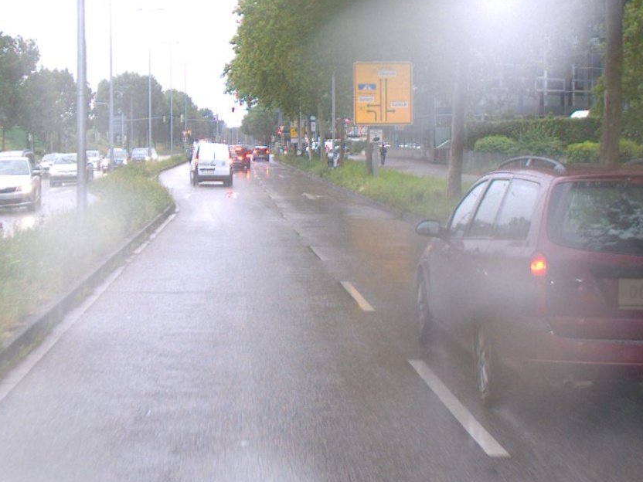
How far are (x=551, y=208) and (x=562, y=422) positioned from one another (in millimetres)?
1075

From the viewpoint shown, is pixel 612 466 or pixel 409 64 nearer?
pixel 612 466

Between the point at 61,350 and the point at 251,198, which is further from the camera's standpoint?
the point at 251,198

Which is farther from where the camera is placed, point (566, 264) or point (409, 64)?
point (409, 64)

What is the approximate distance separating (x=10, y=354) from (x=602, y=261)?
4.33 m

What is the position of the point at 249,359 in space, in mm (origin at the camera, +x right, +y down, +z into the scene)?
(-534, 825, 9213)

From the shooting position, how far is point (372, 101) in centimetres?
5506

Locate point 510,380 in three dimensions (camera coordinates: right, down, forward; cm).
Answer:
(109, 77, 736)

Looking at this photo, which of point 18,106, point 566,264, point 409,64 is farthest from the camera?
point 18,106

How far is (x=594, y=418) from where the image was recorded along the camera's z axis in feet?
22.0

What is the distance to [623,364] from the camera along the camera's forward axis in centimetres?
664

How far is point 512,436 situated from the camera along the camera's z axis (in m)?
6.81

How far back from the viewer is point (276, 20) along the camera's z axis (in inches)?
2461

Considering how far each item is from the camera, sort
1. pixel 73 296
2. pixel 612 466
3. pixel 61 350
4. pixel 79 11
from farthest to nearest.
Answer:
pixel 79 11, pixel 73 296, pixel 61 350, pixel 612 466

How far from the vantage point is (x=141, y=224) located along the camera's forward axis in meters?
22.8

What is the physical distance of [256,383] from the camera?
8.40 metres

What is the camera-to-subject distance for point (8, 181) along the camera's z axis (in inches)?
1338

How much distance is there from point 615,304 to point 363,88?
48.8 metres

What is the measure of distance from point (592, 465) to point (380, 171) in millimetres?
44960

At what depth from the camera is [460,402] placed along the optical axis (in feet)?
25.6

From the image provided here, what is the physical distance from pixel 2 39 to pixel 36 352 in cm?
6779

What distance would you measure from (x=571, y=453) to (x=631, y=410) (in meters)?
0.38

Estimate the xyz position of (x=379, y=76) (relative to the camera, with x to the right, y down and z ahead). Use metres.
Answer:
(2.57, -6.93, 55.02)
